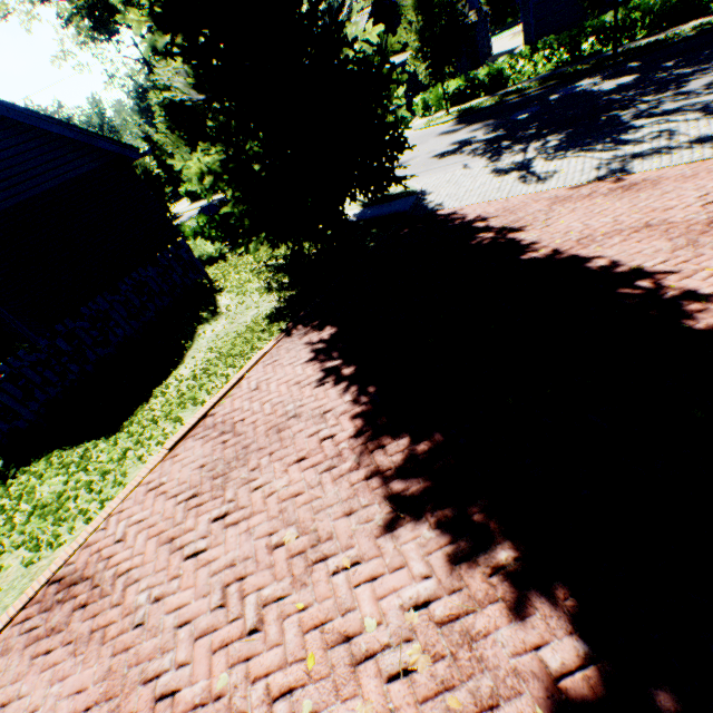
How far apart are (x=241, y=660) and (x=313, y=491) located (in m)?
1.52

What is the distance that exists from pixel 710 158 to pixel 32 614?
14081mm

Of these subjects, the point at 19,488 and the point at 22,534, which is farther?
the point at 19,488

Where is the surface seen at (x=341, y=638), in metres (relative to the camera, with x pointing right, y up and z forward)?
(-0.12, -2.19, 2.77)

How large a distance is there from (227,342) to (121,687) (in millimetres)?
6124

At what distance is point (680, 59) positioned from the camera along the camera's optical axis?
515 inches

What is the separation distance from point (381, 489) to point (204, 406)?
384cm

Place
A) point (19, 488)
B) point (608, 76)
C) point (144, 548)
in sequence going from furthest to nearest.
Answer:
point (608, 76)
point (19, 488)
point (144, 548)

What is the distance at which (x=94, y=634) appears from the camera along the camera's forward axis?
3.58m

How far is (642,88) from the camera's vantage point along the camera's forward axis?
12.4 meters

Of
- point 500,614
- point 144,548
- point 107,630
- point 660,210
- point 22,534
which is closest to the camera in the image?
point 500,614

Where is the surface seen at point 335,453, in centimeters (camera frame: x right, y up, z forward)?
(-25, -118, 432)

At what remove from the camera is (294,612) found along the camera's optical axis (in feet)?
9.98

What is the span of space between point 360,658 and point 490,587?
3.61 feet

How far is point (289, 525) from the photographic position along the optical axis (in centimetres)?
375

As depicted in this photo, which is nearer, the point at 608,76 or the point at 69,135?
the point at 69,135

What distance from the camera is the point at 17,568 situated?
4711 mm

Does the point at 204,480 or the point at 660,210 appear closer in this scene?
the point at 204,480

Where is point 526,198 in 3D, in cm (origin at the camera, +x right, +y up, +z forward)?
(453, 420, 950)

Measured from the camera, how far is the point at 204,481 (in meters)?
4.74

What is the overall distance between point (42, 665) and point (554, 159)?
14.5 meters

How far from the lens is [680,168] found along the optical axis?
781 cm

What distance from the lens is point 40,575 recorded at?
4.49m
